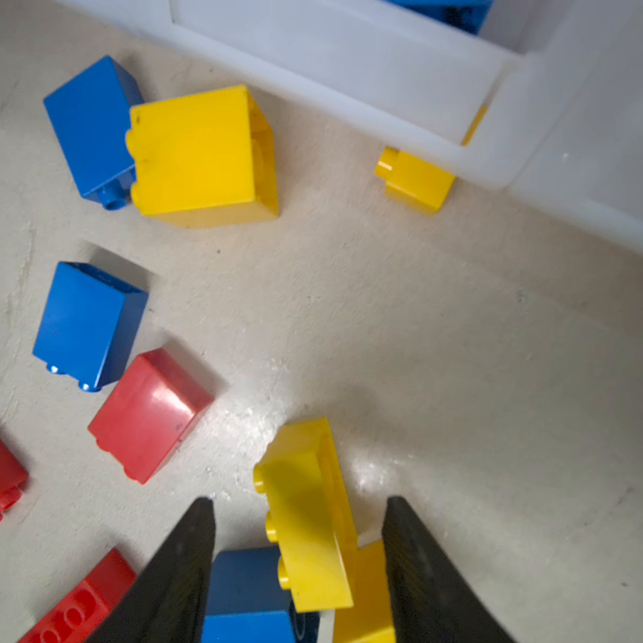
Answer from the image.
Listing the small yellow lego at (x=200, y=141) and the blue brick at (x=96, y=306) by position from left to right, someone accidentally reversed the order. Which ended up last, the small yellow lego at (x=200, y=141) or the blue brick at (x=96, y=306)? the blue brick
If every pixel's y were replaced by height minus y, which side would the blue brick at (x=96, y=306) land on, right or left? left
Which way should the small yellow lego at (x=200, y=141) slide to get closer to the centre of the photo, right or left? right
